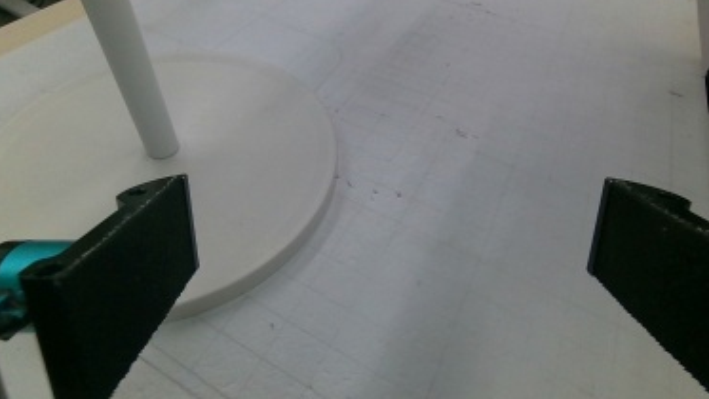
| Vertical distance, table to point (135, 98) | 0.054 m |
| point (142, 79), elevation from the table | 0.064 m |
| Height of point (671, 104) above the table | 0.000 m |
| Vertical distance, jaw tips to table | 0.107 m |
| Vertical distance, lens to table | 0.196 m |
